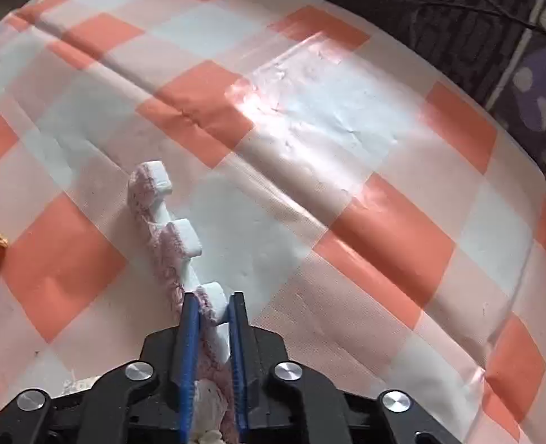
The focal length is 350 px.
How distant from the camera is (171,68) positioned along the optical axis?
18.3 cm

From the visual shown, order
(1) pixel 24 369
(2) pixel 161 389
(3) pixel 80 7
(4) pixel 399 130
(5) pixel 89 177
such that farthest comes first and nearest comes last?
(3) pixel 80 7, (4) pixel 399 130, (5) pixel 89 177, (1) pixel 24 369, (2) pixel 161 389

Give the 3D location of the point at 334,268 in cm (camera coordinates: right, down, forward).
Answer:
(2.6, 2.0, 14.5)

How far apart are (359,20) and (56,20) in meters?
0.243

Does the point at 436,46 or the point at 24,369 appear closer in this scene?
the point at 24,369

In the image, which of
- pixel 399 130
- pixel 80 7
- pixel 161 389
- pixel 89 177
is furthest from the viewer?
pixel 80 7

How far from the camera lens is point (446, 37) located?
0.728 ft

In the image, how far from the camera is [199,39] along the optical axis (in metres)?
0.200

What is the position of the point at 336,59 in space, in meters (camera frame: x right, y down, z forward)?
(0.044, -0.104, 0.206)

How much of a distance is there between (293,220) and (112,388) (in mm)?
104

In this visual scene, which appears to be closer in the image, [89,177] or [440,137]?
[89,177]

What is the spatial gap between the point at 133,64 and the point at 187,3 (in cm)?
8.6

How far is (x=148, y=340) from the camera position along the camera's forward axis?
0.091 m

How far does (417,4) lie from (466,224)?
177 mm

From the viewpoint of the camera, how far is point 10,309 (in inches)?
5.12

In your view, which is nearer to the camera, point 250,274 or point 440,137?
point 250,274

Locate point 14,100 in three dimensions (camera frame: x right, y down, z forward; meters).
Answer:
(-0.170, -0.083, 0.176)

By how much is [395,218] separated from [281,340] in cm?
9.0

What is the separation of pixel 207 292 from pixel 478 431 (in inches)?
5.75

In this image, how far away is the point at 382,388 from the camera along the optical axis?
128mm

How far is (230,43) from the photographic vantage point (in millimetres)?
200

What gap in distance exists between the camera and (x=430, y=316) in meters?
0.142

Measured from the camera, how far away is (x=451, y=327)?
0.141 metres
